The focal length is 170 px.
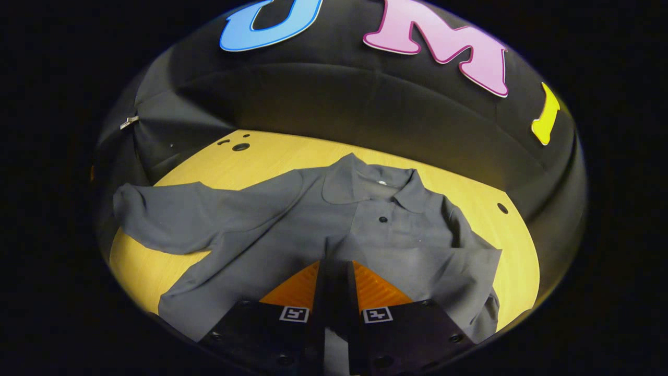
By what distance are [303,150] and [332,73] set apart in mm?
233

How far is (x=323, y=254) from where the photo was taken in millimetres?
205

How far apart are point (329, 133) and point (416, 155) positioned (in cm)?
26.5

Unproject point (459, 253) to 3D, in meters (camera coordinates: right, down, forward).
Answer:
(0.191, 0.106, 0.189)

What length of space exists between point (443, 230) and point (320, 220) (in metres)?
0.224

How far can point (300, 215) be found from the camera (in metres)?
0.255

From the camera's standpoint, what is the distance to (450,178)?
1.350 ft

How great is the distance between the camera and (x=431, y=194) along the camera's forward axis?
0.333 metres

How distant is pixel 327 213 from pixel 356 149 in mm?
268

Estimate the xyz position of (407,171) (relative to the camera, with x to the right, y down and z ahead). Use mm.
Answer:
(179, -60, 387)

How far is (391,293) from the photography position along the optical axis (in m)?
0.084

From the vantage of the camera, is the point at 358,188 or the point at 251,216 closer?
the point at 251,216

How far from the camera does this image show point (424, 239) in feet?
0.779

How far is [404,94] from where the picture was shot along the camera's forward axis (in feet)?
0.954

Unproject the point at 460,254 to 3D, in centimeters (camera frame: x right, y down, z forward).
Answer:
(19.1, 10.7, 18.7)

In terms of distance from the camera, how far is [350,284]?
0.100 m

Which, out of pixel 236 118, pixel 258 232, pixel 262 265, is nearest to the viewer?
pixel 262 265

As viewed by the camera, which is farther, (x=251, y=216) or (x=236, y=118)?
(x=236, y=118)

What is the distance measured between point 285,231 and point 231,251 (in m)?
0.085

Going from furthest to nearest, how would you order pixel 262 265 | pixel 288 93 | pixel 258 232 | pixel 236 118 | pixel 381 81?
pixel 236 118, pixel 288 93, pixel 381 81, pixel 258 232, pixel 262 265

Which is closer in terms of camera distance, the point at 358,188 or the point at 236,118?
the point at 358,188

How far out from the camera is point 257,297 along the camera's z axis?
13.6 cm

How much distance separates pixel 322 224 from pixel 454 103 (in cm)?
41.3
